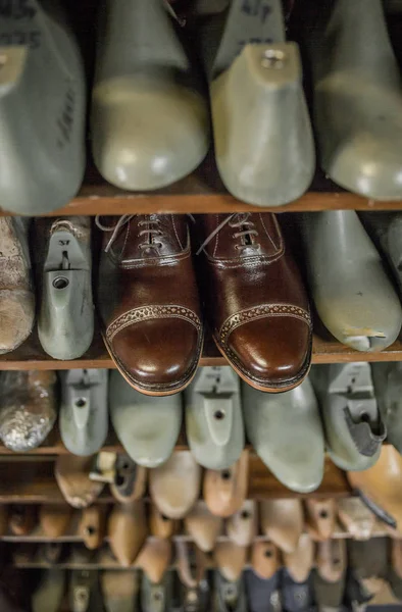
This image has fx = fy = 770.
Operator: Determine whether point (122, 54) is positioned at a distance of less than 44 cm from the camera. Format: JSON
Robot: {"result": false}
Operator: How far away does the brown leather shoe at (151, 302) sit from the point where this was shot in centimeters? Format: JSON
Robot: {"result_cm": 82.5}
Operator: Estimate the distance between the camera and point (313, 251). Answer in centimeters. Format: JSON
Robot: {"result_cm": 89.4}
Operator: How far is the grey plastic shoe last at (66, 289) from where the picture was taken in centimeters? Format: JSON
Robot: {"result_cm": 80.6}
Operator: What is the depth value of point (348, 218) in centimeters? Format: JSON
Robot: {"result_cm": 88.3}
Operator: the depth at point (191, 330) in centimeters? Format: JSON
Robot: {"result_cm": 81.7}
